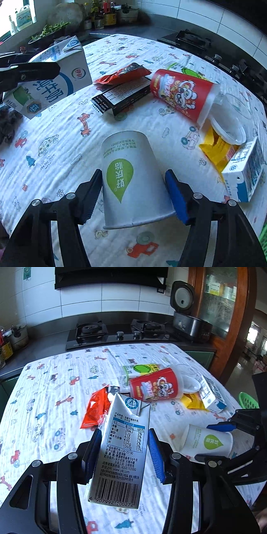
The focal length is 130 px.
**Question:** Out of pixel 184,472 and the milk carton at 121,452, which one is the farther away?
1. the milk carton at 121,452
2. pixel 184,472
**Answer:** 1

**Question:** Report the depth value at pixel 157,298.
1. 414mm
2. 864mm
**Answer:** 2

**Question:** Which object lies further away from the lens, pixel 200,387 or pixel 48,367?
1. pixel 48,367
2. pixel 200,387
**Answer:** 1

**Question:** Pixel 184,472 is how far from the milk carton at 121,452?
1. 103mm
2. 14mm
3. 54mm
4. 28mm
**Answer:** 3

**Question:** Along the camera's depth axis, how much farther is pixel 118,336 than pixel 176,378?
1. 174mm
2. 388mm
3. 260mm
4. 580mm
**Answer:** 2

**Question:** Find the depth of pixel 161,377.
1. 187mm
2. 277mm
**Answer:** 2

